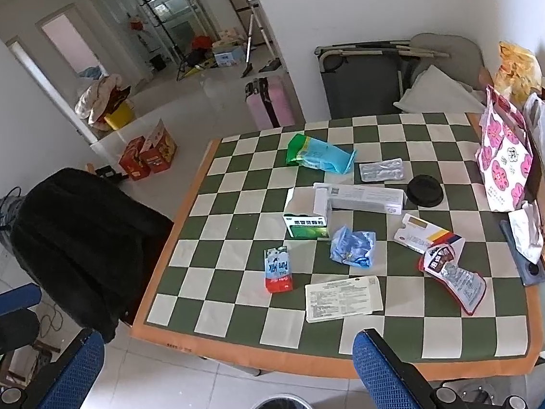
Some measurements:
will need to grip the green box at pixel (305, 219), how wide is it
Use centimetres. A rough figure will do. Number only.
9
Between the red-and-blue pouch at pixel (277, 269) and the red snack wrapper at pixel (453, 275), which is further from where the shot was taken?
red-and-blue pouch
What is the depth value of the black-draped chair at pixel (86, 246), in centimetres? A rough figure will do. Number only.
107
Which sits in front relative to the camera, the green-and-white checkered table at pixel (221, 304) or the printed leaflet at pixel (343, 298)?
printed leaflet
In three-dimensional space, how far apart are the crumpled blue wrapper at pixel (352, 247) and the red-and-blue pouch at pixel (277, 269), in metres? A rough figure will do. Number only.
0.15
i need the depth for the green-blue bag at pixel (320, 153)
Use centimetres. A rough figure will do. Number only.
70
